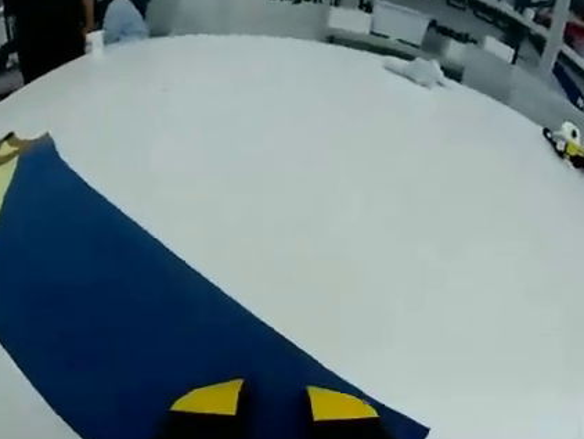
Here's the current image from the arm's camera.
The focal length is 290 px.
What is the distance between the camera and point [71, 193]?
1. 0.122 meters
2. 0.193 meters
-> 2
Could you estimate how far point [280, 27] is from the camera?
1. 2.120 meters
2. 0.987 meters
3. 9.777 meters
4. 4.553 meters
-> 1
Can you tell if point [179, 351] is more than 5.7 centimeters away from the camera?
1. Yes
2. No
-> 1
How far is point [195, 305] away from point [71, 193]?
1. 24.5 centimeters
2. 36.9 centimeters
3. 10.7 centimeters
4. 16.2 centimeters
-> 4
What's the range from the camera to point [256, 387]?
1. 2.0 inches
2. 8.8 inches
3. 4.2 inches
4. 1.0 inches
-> 3
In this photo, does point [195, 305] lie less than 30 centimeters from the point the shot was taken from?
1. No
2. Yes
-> 2
